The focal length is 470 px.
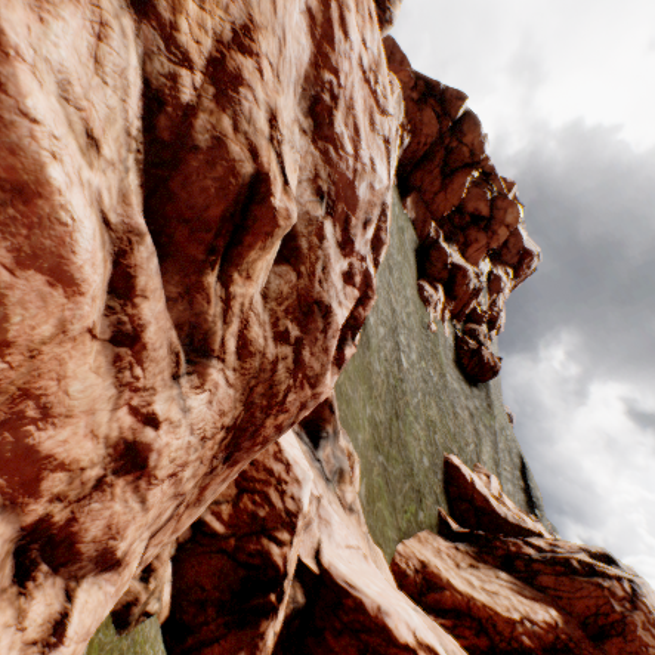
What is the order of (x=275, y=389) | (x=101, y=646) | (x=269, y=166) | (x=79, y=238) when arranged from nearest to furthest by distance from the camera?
(x=79, y=238), (x=269, y=166), (x=275, y=389), (x=101, y=646)

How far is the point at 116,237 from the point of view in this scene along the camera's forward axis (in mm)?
2261

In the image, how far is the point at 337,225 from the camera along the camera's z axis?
421cm

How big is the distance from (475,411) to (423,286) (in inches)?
627

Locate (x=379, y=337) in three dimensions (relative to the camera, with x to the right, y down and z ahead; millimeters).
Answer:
(3798, 908, 37018)

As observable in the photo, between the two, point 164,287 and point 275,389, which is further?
point 275,389

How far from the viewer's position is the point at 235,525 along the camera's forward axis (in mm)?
7863

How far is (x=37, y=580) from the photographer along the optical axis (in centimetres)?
236

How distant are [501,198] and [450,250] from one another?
14545mm

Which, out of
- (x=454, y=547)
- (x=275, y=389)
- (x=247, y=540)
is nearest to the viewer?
(x=275, y=389)

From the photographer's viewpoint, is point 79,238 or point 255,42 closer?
point 79,238

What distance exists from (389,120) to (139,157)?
9.59ft

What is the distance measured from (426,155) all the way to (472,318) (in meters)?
23.6

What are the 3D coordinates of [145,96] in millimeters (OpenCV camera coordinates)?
(-918, -1148, 2369)

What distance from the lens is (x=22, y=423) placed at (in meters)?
2.00

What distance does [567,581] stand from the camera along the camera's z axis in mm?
29887

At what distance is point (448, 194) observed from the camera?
5726 cm

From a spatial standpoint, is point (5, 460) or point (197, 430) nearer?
point (5, 460)

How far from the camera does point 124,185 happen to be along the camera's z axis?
2.30 metres

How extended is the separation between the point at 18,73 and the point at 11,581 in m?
2.35

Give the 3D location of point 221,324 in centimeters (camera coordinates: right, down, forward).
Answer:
(-73, -1, 314)

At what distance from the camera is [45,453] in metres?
2.13

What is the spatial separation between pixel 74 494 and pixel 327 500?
11.5 m
